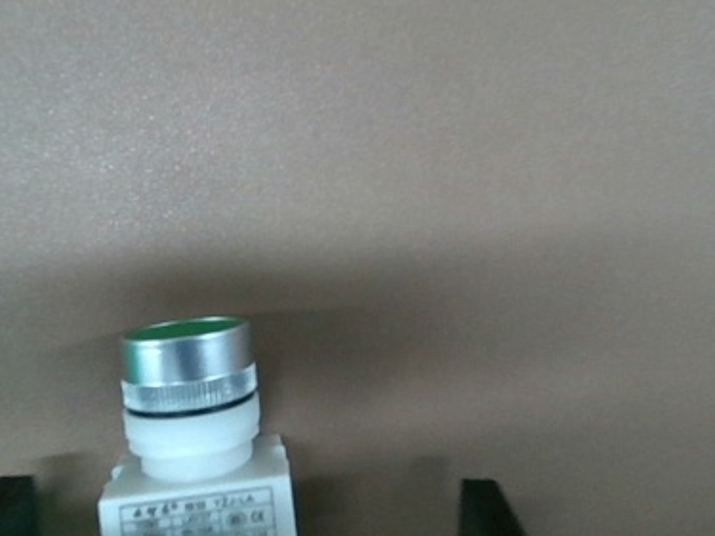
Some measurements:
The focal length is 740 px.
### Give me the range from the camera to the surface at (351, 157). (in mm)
About 165 millimetres from the camera.

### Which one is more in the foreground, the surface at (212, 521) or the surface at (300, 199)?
The surface at (212, 521) is closest.

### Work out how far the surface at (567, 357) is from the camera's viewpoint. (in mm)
Its depth is about 179 millimetres.

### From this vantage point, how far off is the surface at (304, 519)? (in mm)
Depth: 170 millimetres.

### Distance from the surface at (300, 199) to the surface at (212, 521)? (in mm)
69 millimetres or so.

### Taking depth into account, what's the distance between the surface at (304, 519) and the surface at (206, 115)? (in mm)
About 93 millimetres, straight-line.

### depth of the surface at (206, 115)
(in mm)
I'd say 159 millimetres.

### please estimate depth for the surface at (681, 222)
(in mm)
Looks like 182 millimetres.

